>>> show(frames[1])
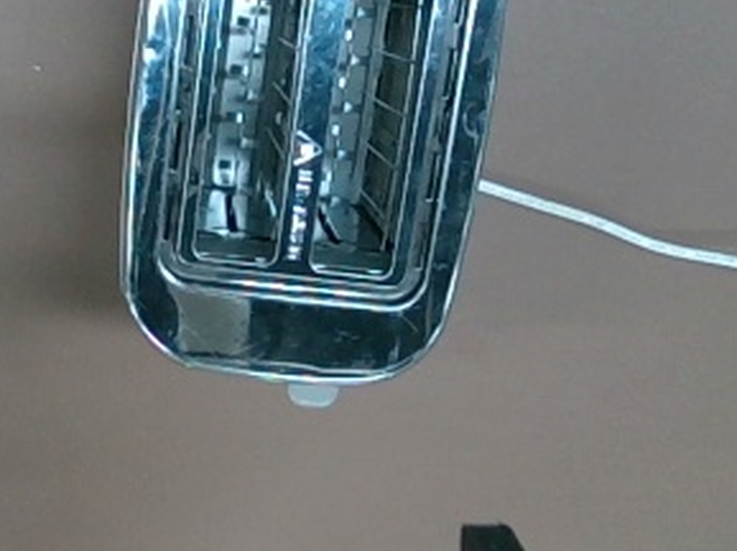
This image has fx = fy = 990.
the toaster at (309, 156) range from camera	43 centimetres.
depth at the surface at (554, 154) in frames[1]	63 centimetres.
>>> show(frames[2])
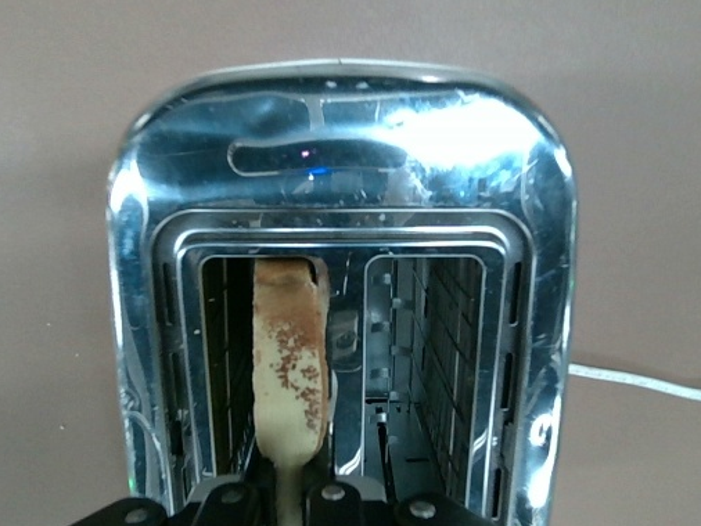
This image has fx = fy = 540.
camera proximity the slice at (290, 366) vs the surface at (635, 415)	The slice at (290, 366).
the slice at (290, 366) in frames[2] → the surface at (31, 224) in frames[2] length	28 centimetres.
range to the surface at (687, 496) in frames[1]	71 centimetres.
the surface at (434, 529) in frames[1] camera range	69 centimetres.
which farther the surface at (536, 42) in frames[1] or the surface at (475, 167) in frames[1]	The surface at (536, 42) in frames[1].
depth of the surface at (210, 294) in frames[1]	43 centimetres.
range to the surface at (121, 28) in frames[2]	31 centimetres.
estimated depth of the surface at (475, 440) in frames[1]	68 centimetres.
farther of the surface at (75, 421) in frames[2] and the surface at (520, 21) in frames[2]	The surface at (75, 421) in frames[2].
